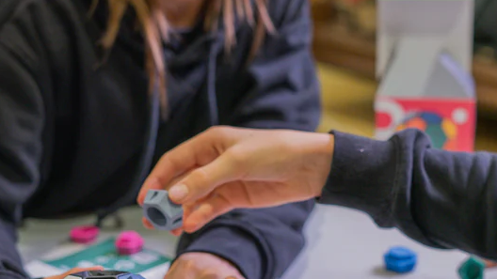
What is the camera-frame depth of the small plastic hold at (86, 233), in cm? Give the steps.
Edges: (69, 234), (99, 232)
Actual span across the line of sight ~ 3.3 cm
Apparent span = sqrt((99 - 69)**2 + (234 - 232)**2) = 30 px
Focal length ~ 870 px
Depth = focal length * actual span / apparent span = 870 * 3.3 / 30 = 95.7 cm
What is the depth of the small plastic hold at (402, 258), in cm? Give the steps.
Edges: (383, 259), (416, 259)
Actual span across the line of sight ~ 3.4 cm
Apparent span = 416 - 383 = 33 px
Depth = focal length * actual span / apparent span = 870 * 3.4 / 33 = 89.6 cm
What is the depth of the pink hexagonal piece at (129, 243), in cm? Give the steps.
Edges: (115, 242), (143, 242)
Actual span across the line of sight ~ 3.1 cm
Apparent span = 143 - 115 = 28 px
Depth = focal length * actual span / apparent span = 870 * 3.1 / 28 = 96.3 cm
